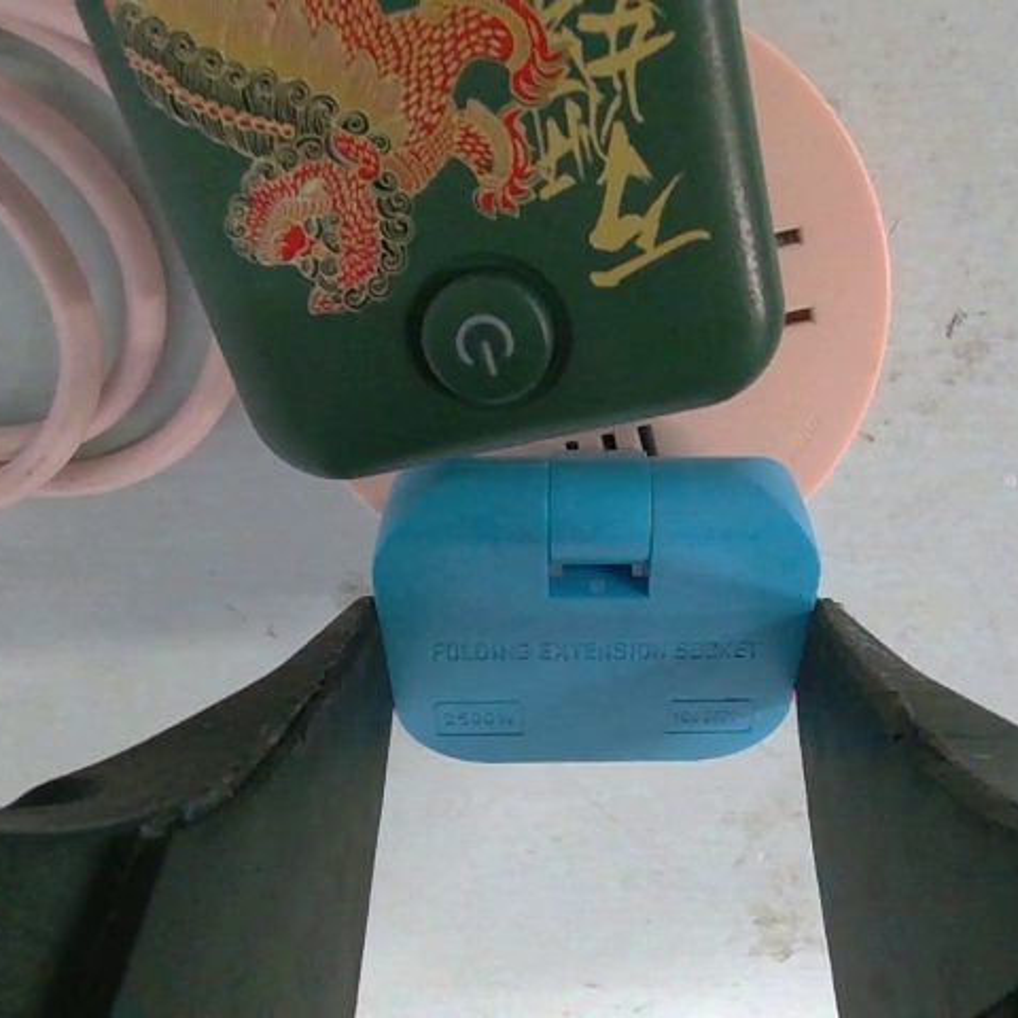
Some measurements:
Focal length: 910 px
the blue folding extension socket at (597, 582) breadth (metres) = 0.064
the round power button at (484, 327) width (metres) = 0.013
closest between the blue folding extension socket at (597, 582) and the dark green box-shaped adapter at (459, 170) = dark green box-shaped adapter
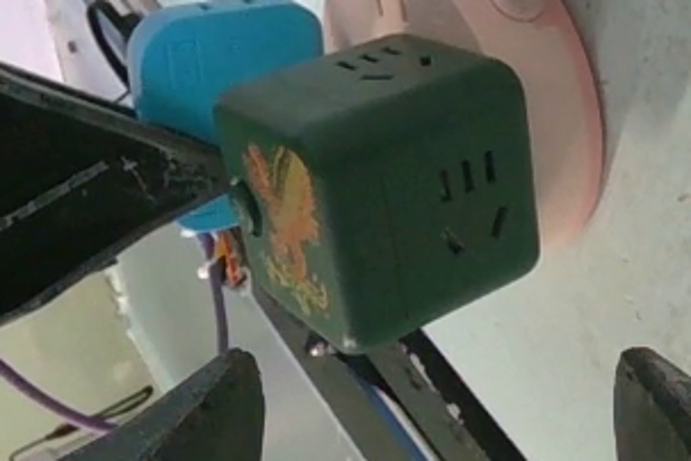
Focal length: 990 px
the dark green box-shaped adapter at (372, 138) breadth (metres) = 0.071
